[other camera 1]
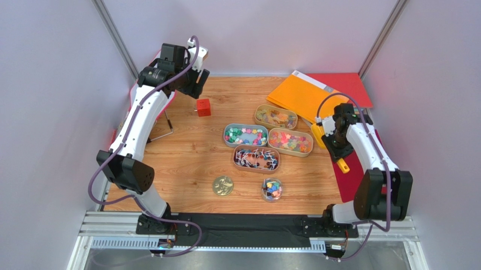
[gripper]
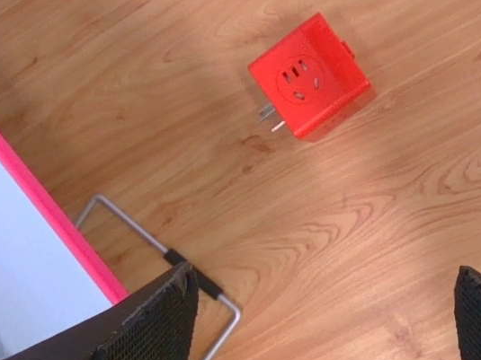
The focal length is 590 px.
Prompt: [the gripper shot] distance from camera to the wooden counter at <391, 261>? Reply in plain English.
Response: The wooden counter at <391, 261> appears at a camera distance of 429mm.

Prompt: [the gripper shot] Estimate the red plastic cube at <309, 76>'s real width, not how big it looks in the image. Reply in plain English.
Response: The red plastic cube at <309, 76> measures 60mm across.

